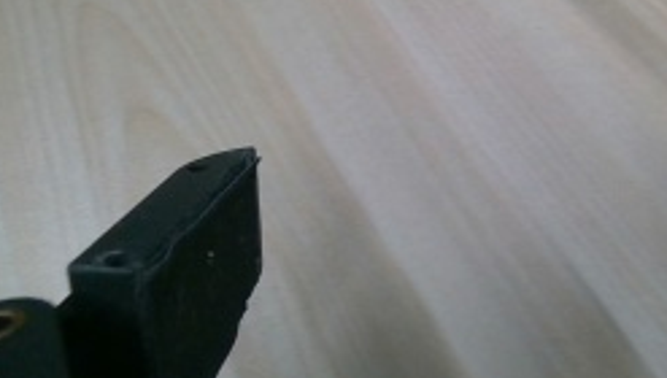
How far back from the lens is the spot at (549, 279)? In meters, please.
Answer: Maybe 0.125 m.
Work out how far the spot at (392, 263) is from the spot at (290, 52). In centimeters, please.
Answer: Around 6.5 cm, point to point.
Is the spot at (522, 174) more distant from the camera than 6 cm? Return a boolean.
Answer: true
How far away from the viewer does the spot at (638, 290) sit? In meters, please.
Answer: Roughly 0.121 m.
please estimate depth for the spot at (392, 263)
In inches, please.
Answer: Its depth is about 5.2 in.
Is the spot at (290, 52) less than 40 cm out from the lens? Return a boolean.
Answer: true
